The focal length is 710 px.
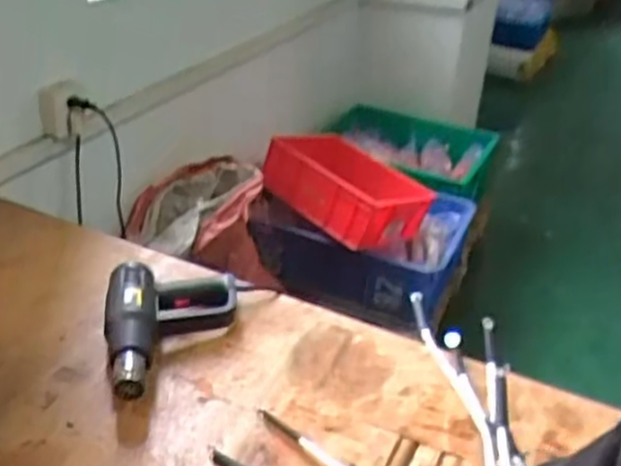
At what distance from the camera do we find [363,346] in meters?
0.961

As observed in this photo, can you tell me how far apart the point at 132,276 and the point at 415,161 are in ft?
6.616

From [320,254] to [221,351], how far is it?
102.9 cm

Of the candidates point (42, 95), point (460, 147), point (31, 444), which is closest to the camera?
point (31, 444)

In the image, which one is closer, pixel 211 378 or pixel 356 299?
pixel 211 378

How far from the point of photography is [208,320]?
37.76 inches

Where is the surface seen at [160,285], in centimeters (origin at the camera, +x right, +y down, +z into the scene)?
(-21.0, 7.4, 98.1)

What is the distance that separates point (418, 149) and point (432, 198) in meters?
0.667

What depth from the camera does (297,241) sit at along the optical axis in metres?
1.932

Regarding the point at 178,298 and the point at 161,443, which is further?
the point at 178,298

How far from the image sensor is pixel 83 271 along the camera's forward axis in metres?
1.045

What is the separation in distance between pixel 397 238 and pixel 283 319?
3.921ft

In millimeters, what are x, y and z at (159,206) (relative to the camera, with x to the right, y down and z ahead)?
(-363, -64, 1683)

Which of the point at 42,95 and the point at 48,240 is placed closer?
the point at 48,240

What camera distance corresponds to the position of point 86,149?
1.354 metres

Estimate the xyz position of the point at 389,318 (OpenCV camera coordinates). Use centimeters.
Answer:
(21.9, 23.7, 199.1)

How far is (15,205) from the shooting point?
1.217 metres

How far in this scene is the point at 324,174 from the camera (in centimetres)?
198.9

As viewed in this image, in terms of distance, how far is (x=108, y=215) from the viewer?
1490 mm

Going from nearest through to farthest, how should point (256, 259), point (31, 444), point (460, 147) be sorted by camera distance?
point (31, 444)
point (256, 259)
point (460, 147)

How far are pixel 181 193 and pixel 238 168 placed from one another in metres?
0.196

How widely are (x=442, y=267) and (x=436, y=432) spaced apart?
4.104 feet

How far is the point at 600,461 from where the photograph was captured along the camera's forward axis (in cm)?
28.4
